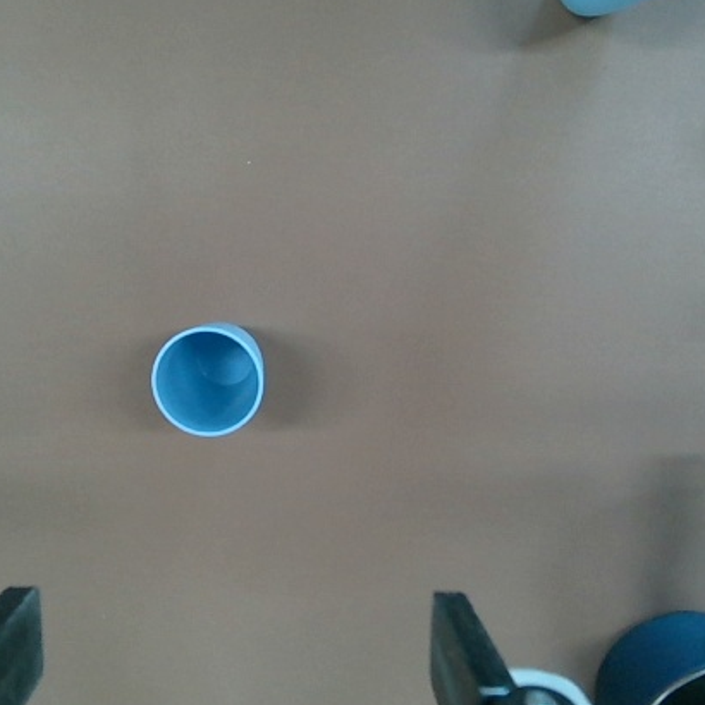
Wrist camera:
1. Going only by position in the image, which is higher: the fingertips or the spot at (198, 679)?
the fingertips
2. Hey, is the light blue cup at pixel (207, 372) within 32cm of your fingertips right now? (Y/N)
N
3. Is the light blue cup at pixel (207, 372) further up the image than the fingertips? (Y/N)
Y
